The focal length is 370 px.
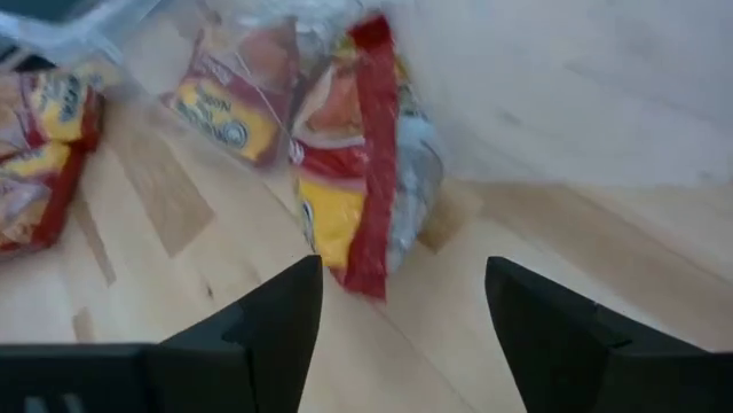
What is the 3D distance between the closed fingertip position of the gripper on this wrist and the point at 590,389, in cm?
5.5

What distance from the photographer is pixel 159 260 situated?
27.3 centimetres

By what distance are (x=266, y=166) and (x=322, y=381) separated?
156mm

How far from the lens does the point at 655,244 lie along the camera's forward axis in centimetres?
18.1

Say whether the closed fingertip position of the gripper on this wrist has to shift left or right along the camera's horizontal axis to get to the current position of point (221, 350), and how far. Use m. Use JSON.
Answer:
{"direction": "left", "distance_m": 0.033}

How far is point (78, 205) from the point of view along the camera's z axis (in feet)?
1.11

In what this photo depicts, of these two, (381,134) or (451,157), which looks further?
(451,157)

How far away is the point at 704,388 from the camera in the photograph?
44 millimetres

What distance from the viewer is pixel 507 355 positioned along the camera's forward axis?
9.1 centimetres

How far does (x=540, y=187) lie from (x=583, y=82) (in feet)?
0.28

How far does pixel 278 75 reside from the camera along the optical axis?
265mm

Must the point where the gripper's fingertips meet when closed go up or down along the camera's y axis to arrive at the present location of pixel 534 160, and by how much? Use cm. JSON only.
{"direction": "up", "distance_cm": 4.8}

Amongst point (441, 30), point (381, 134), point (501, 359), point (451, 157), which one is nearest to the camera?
point (381, 134)

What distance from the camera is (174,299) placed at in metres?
0.25

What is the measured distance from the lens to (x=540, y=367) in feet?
0.26

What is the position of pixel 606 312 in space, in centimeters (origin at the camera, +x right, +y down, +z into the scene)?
(4.5, 2.0, 7.1)

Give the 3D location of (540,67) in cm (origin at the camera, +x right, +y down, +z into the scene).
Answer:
(11.6, -9.8, 25.5)

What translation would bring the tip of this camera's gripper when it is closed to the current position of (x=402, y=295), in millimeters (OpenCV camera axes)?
(6, 29, 97)

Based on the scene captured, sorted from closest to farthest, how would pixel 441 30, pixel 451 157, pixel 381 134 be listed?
pixel 381 134
pixel 451 157
pixel 441 30

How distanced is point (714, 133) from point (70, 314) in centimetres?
43.4

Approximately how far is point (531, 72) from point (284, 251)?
0.682 ft

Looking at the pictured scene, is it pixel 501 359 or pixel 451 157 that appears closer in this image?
pixel 501 359

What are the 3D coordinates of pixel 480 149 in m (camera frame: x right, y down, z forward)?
(0.069, -0.038, 0.237)

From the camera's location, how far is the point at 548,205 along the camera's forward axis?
206mm

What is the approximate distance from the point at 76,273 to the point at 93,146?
0.496 ft

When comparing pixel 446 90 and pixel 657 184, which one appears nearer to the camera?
pixel 657 184

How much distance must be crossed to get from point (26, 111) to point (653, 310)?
0.55m
